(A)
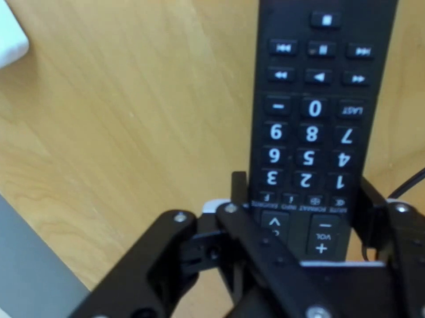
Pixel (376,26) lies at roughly 11.1 centimeters from the camera.
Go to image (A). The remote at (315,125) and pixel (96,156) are 16.3 centimeters apart.
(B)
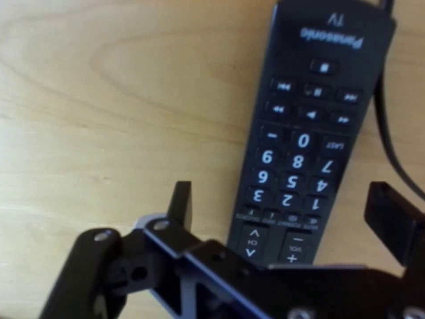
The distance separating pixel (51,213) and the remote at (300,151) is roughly 15.2 centimeters.
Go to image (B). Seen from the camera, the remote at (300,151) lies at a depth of 15.1 centimeters.
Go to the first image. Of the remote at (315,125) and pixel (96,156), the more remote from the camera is pixel (96,156).
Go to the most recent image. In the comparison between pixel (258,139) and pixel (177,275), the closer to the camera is pixel (177,275).
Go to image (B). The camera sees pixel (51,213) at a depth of 20.0 centimeters.
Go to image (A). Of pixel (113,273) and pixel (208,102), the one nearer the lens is pixel (113,273).
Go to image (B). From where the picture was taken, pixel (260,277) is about 8.1 centimeters away.
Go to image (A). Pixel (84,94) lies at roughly 21.1 centimeters from the camera.
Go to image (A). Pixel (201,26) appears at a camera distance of 17.7 centimeters.
